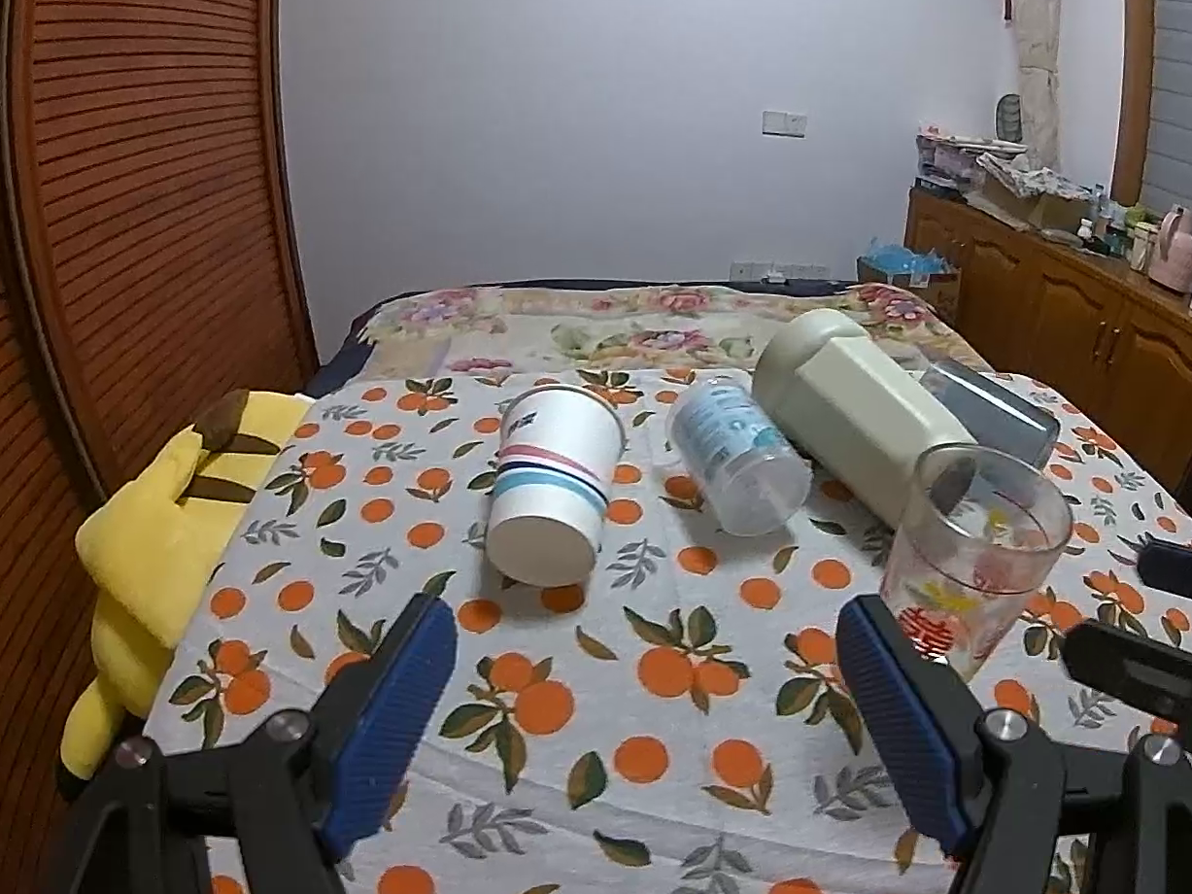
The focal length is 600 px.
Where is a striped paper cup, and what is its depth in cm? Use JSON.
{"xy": [554, 485], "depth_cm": 26.6}
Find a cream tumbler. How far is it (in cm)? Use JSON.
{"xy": [860, 407], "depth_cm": 31.7}
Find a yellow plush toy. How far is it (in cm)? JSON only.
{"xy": [155, 538], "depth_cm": 35.9}
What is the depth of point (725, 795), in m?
0.190
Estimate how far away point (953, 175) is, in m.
1.836
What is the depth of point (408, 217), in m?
1.883
